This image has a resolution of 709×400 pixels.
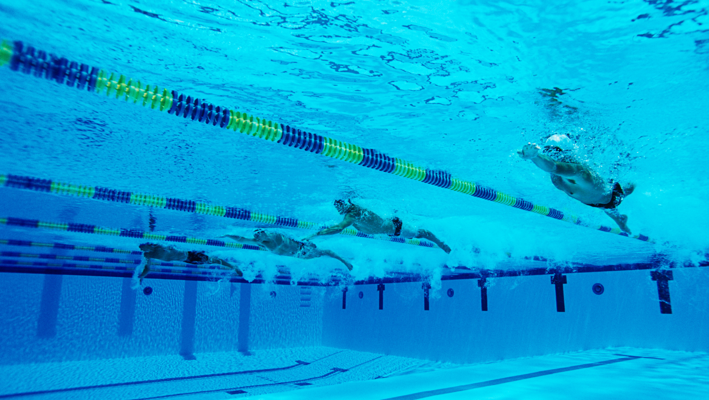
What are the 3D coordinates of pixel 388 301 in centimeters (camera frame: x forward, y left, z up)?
(1592, -139, -419)

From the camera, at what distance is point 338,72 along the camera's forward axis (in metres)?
3.62

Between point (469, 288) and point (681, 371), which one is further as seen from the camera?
point (469, 288)

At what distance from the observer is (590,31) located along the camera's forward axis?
3.02 meters

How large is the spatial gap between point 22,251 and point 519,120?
1283cm

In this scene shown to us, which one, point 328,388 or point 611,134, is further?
point 611,134

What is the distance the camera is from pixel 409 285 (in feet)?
49.7

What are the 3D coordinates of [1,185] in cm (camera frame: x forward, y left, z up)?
(577, 531, 22)

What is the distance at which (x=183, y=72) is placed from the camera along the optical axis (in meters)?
3.57

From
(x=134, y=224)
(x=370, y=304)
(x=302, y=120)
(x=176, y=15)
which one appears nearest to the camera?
(x=176, y=15)

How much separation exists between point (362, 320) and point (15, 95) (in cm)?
1514

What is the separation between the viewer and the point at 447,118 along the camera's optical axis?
4.28 metres

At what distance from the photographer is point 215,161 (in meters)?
5.14

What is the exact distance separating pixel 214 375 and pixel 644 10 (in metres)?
12.0

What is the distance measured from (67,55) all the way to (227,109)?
1391 millimetres

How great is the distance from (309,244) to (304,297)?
1174 centimetres

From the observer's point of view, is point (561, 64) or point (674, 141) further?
point (674, 141)

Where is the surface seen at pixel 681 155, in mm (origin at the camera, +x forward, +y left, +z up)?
(4711, -4025, 550)

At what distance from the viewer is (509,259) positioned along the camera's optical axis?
9.80 m

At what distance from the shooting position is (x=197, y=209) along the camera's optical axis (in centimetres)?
662

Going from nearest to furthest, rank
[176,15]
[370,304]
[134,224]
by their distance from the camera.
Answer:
[176,15], [134,224], [370,304]

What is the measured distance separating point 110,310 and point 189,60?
1273 cm

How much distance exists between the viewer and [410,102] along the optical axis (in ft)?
13.2
